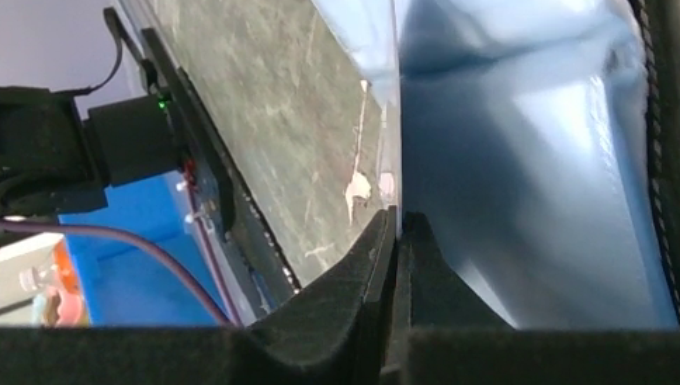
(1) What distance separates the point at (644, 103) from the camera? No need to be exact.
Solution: 9 cm
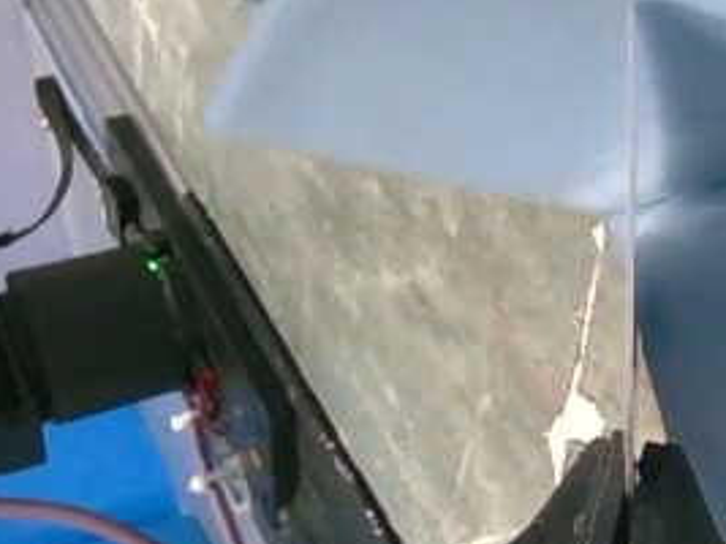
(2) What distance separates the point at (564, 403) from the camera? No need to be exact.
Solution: 24 cm
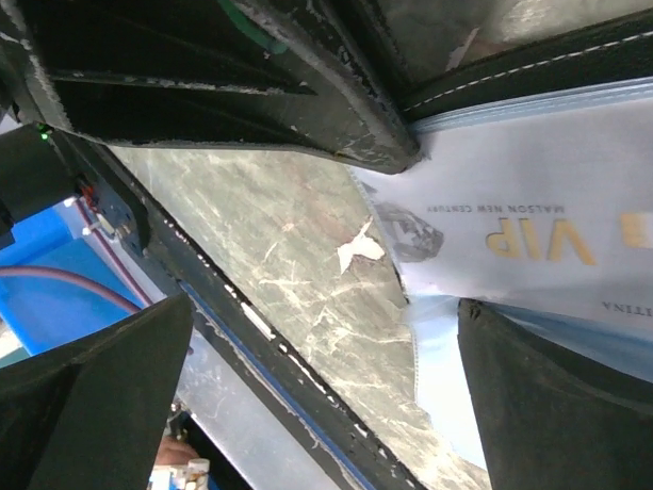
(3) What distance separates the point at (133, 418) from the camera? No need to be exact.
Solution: 11 cm
